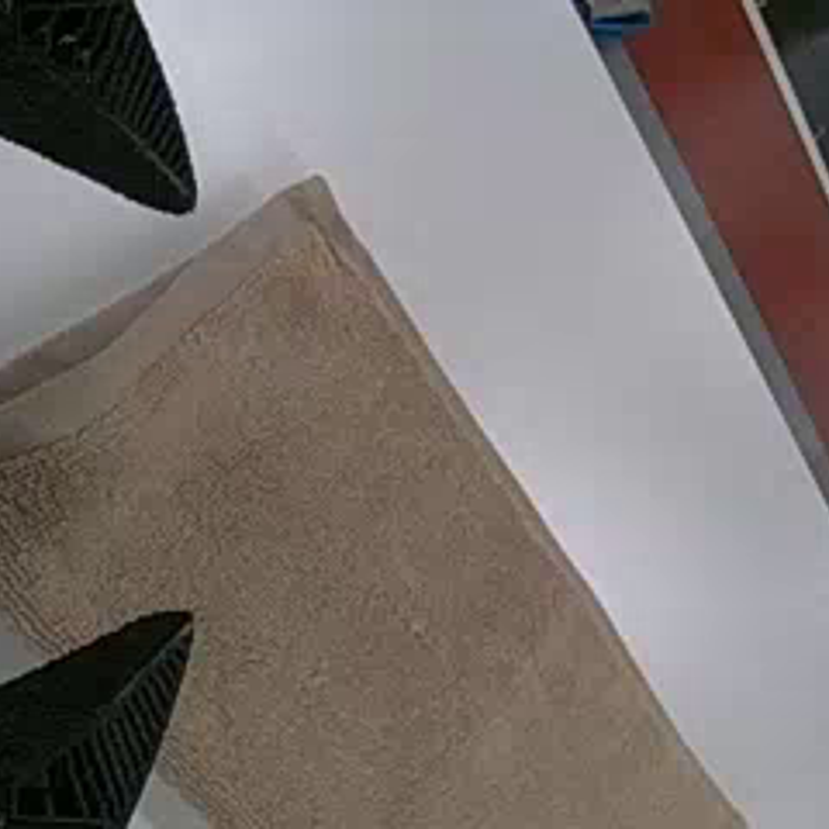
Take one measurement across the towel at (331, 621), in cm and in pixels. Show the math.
True span ≈ 16.6 cm
Edges: (171, 727), (523, 495)
Apparent span = √((523 − 171)² + (727 − 495)²) = 422 px
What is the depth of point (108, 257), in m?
0.233
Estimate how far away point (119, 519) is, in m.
0.223
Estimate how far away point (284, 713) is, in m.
0.249
